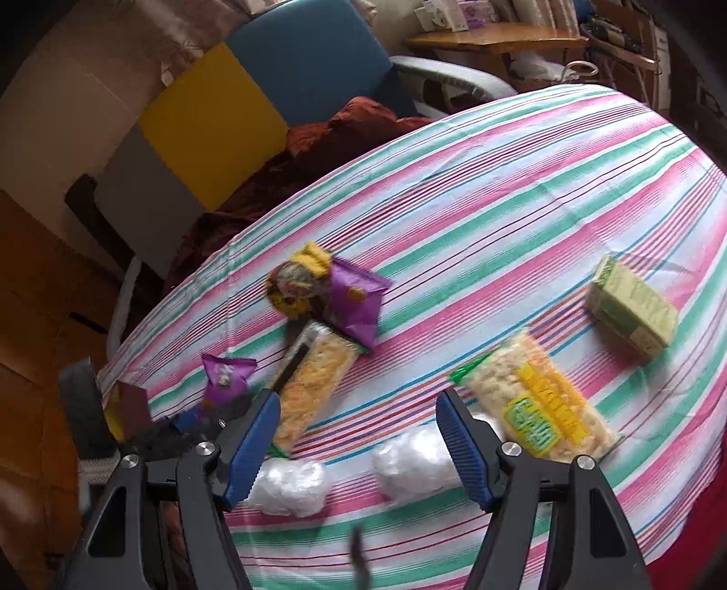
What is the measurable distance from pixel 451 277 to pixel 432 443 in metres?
0.129

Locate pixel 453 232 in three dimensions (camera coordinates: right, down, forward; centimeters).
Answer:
(8.4, -7.3, 22.6)

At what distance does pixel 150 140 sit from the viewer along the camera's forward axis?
0.573 m

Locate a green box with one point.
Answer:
(634,309)

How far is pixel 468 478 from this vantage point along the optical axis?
0.250 ft

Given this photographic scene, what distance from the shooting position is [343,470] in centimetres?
17.7

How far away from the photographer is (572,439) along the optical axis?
107 millimetres

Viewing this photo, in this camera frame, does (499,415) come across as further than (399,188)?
No

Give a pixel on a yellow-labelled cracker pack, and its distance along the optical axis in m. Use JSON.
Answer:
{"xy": [536, 404], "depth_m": 0.126}

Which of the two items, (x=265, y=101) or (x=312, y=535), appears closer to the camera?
(x=312, y=535)

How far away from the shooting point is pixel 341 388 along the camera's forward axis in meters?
0.209

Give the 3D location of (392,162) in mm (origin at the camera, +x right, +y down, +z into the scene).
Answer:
(44, -190, 304)

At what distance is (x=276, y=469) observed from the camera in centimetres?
16.3

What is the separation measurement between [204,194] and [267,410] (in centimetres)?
91.6

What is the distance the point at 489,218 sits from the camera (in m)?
0.216

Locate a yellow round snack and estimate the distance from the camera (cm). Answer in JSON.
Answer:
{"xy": [296, 284], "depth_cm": 21.9}

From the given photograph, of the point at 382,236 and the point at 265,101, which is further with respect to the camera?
the point at 265,101

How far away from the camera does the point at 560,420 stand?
0.376 ft

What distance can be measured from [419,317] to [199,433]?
0.184 m

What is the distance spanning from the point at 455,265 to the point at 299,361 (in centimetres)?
14.5
